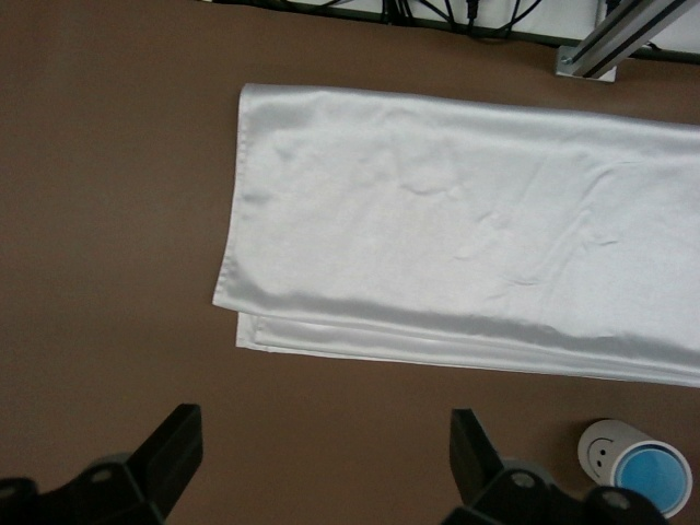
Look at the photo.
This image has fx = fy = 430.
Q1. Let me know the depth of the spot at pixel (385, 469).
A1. approx. 0.577 meters

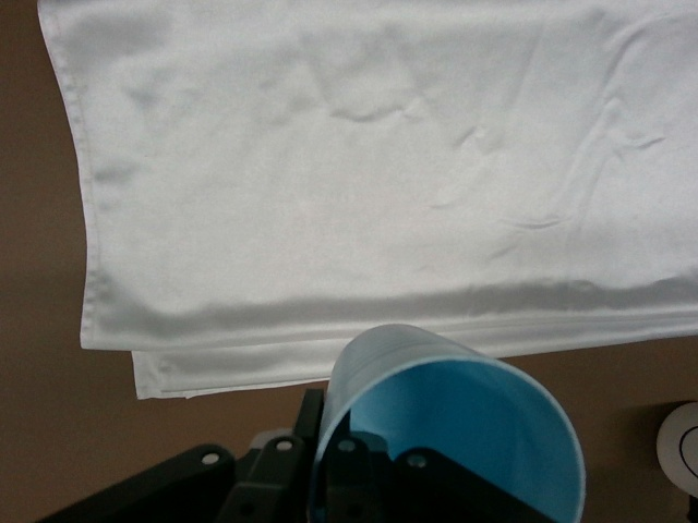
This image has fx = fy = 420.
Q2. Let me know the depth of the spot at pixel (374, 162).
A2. approx. 0.377 meters

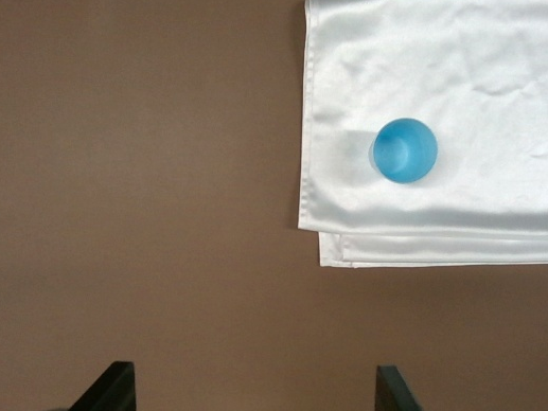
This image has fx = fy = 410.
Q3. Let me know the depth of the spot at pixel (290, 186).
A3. approx. 0.569 meters

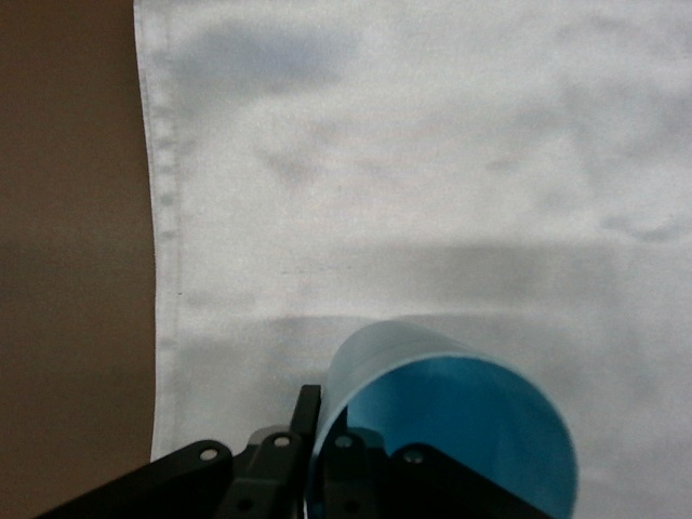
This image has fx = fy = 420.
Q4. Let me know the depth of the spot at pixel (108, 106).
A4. approx. 0.202 meters

